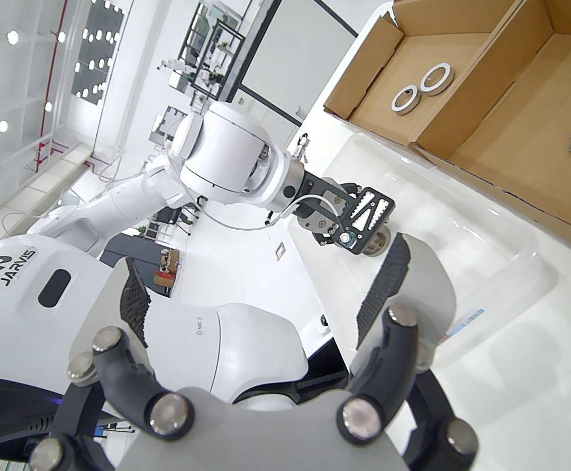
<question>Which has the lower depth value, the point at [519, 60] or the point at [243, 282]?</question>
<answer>The point at [519, 60].</answer>
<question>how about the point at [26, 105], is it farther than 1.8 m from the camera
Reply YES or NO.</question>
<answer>YES.</answer>
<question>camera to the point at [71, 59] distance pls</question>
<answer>Approx. 4.550 m.</answer>
